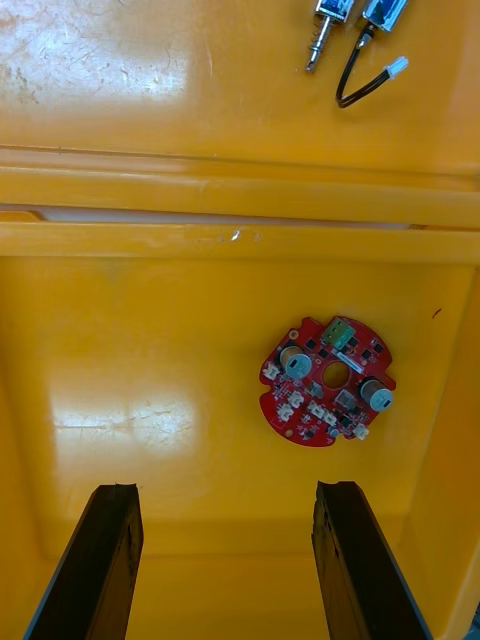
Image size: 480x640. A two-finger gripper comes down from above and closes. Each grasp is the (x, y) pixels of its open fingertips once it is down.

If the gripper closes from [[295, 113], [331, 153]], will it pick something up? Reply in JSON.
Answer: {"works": false, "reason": "misses"}

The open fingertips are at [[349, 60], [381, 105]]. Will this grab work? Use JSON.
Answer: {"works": true}

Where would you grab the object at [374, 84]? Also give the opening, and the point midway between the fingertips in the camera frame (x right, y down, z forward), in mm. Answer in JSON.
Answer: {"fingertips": [[344, 63], [374, 112]], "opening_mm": 27, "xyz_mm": [63, -108, 189]}

